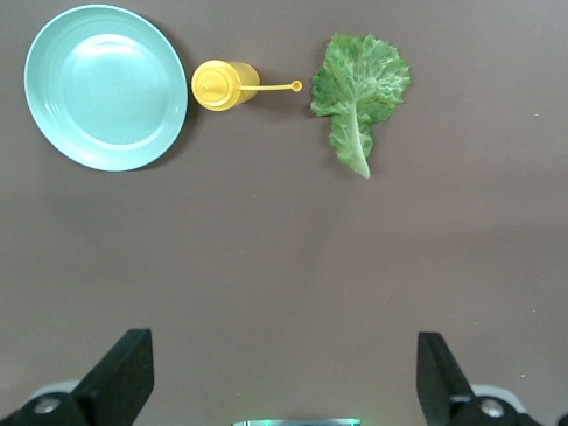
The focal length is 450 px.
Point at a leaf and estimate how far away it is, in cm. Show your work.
Position in the image: (358, 85)
Edges: (332, 145), (380, 40)
Size in pixels = √((380 - 332)² + (145 - 40)²) = 115 px
Physical size ≈ 14.0 cm
Depth = focal length × physical size / size in pixels = 450 × 14.0 / 115 = 54.8 cm
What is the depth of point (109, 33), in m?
0.545
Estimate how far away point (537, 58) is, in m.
0.558
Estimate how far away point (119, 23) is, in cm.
53.8
